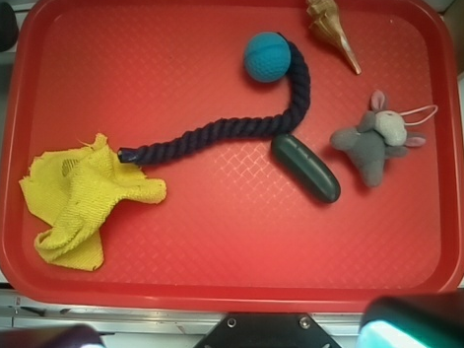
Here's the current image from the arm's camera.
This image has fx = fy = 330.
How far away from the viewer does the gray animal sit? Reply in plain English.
The distance from the camera to the gray animal comes out to 264 millimetres.
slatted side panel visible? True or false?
false
